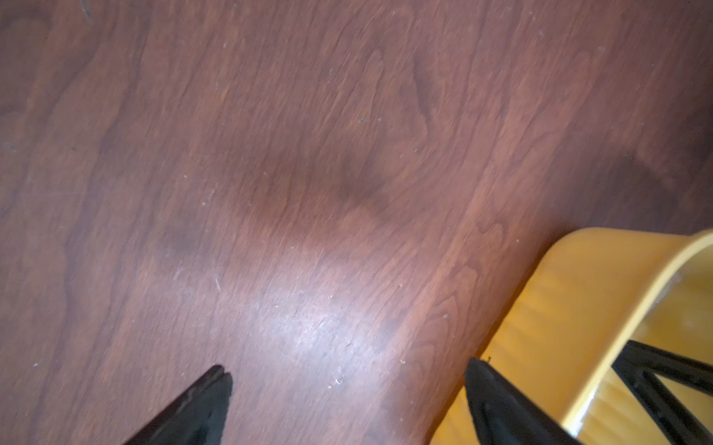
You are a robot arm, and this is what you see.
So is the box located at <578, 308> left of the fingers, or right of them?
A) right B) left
A
